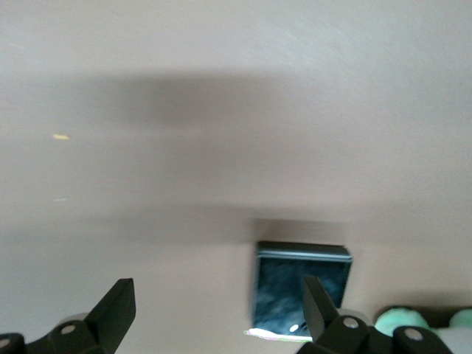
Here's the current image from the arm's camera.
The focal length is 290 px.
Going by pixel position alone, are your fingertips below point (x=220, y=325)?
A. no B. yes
A
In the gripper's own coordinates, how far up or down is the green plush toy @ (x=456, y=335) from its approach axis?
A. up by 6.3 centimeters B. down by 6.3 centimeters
B
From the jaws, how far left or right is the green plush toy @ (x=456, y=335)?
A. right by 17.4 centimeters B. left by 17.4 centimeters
A
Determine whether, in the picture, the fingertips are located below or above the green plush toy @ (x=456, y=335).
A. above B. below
A
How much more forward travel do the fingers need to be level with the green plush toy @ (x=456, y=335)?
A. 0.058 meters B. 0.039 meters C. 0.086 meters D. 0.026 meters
B
